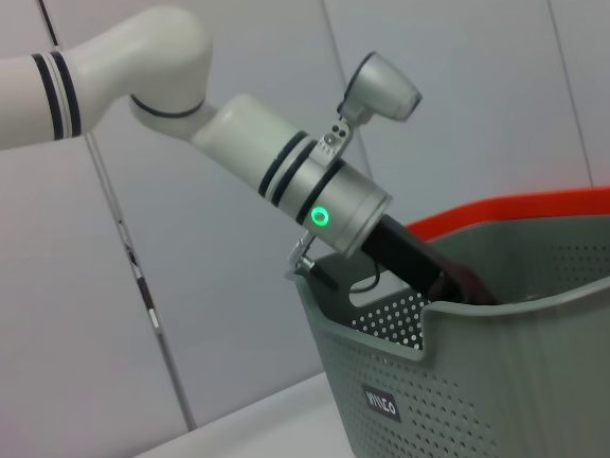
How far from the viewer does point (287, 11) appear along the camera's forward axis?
2.933 ft

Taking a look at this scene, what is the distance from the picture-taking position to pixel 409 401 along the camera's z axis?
427mm

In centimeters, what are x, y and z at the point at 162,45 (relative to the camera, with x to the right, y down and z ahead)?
(-10.4, -13.4, 47.6)

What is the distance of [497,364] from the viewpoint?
330mm

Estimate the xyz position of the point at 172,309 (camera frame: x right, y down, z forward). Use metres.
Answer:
(-0.173, 0.104, 0.839)

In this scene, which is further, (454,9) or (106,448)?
(106,448)

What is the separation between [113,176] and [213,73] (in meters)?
0.19

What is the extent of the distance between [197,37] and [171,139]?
1.195 feet

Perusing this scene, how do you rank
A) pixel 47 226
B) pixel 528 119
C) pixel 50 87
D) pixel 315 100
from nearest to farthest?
pixel 50 87 → pixel 528 119 → pixel 47 226 → pixel 315 100

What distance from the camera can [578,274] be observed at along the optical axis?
597mm

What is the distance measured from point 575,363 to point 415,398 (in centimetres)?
12.6

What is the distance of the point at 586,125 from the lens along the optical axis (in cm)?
58.7

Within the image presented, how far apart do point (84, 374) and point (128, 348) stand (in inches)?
2.35

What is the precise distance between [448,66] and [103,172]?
1.438ft

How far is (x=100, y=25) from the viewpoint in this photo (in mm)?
813

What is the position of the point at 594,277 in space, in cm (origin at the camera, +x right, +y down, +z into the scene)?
(26.3, 4.4, 58.1)

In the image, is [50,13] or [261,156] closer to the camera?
[261,156]

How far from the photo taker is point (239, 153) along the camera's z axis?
512 mm

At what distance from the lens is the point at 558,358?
31.6 cm

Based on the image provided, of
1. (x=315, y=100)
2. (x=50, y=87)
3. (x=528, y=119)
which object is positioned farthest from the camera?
(x=315, y=100)

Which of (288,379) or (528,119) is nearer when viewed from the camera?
(528,119)

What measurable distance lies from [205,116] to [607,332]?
0.34 meters

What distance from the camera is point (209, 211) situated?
85.7 centimetres
